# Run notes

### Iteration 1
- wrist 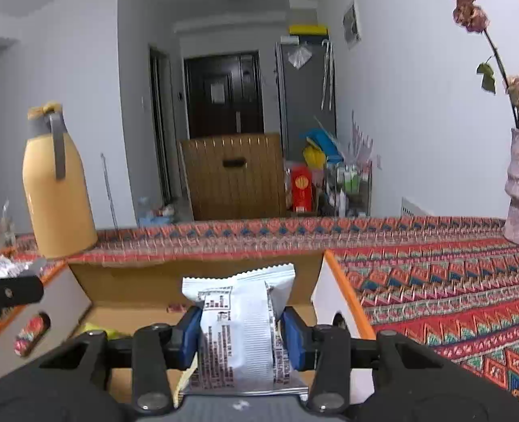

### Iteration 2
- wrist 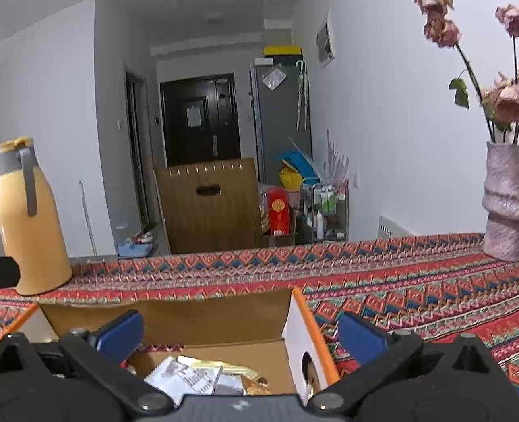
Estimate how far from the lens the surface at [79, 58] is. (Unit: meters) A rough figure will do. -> It's 2.2 metres away.
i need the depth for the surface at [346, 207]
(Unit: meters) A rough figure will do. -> Roughly 2.1 metres from the viewpoint.
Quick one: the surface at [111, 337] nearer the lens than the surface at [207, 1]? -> Yes
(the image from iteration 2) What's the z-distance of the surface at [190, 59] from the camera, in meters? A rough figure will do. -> Estimated at 4.4 metres.
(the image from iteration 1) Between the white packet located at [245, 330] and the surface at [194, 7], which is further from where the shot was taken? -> Probably the surface at [194, 7].
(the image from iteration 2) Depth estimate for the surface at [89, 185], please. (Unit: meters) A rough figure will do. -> I'd say 2.5 metres.
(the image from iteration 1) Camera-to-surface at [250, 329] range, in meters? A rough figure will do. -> About 0.1 metres from the camera.
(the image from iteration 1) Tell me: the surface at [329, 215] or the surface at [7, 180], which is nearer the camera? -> The surface at [329, 215] sits closer.
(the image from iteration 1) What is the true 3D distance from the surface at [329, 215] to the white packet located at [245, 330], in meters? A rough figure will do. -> Approximately 2.1 metres.
